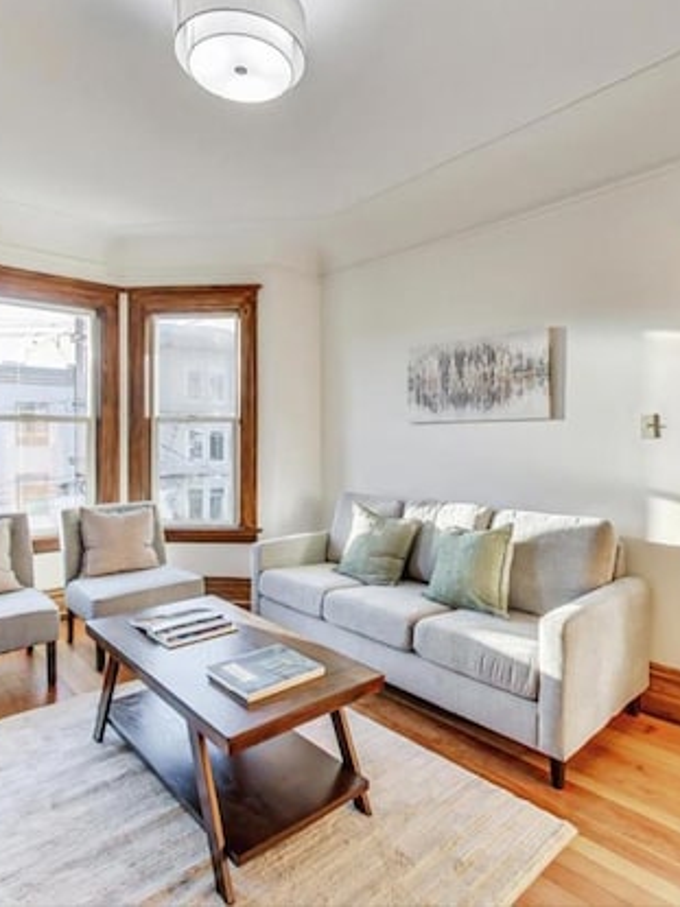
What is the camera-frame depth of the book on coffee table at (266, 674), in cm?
188.9
